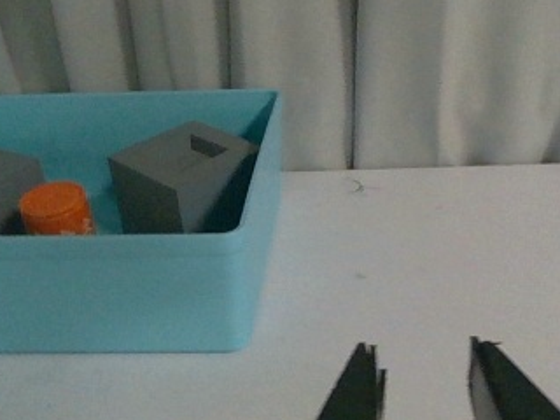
Prompt: Lateral offset, tool tip to the orange cylinder?
Options: 21.0 cm to the left | 21.0 cm to the right
Response: 21.0 cm to the left

Prompt: What is the forward (approach-axis) distance from the jaw tips to the orange cylinder?
Options: 19.4 cm | 34.6 cm
Response: 34.6 cm

